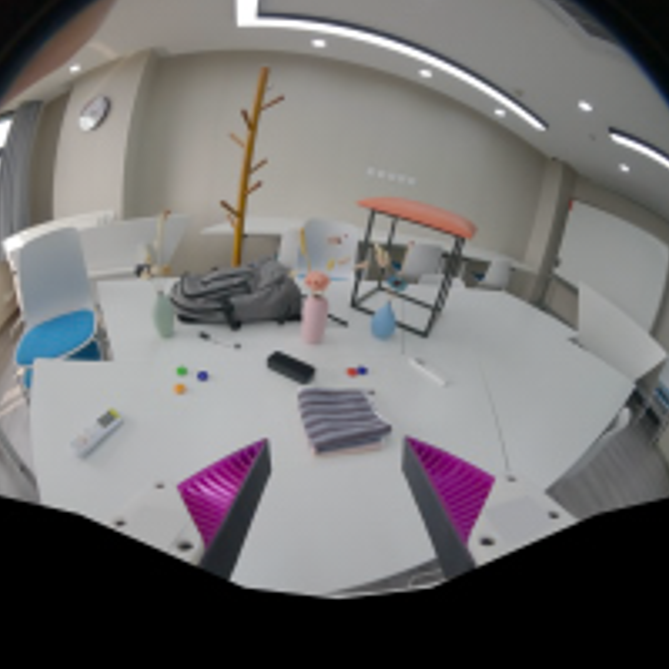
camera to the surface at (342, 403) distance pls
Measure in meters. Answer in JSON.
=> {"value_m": 0.687}
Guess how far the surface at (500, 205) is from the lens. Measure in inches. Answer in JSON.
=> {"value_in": 131.4}
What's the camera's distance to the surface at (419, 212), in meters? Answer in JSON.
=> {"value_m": 0.889}
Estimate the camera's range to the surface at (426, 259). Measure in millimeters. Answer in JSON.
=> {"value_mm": 2773}
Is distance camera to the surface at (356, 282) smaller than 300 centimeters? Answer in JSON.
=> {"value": true}
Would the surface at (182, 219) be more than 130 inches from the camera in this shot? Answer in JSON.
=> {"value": false}
